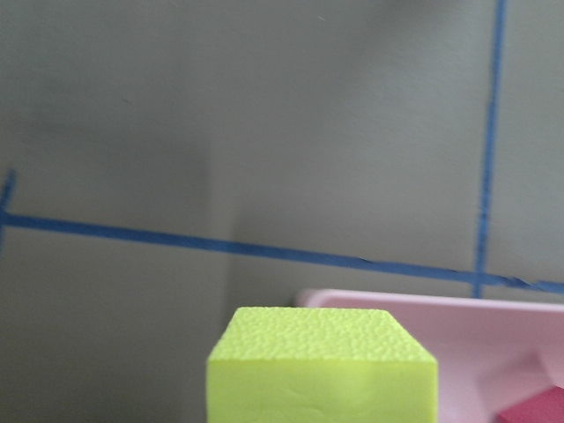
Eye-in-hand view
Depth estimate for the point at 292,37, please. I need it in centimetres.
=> 35.7 centimetres
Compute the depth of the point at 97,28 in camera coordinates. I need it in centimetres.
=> 33.9 centimetres
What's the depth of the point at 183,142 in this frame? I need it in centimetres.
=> 33.7 centimetres
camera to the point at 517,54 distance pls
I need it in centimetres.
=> 38.0 centimetres
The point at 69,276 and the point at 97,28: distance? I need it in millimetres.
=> 203 millimetres
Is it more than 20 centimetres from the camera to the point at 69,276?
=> Yes
